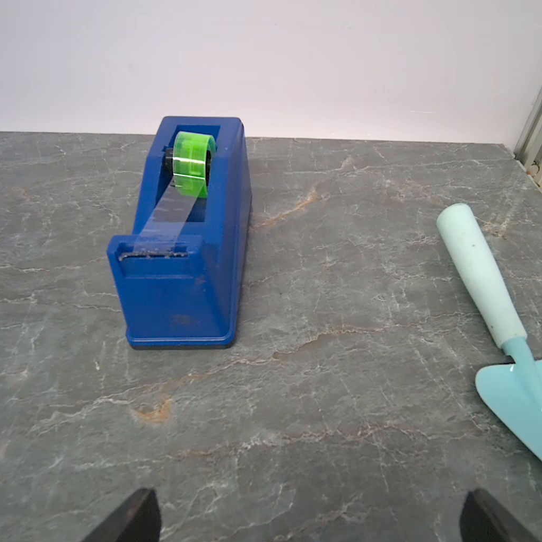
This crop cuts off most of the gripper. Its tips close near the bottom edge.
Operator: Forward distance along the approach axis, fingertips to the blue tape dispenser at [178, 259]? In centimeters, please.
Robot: 10 centimeters along the approach axis.
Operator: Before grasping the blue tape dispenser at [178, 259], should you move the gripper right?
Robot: no
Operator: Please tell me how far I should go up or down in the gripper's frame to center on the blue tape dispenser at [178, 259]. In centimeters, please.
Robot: It's 3 centimeters up in the gripper's frame.
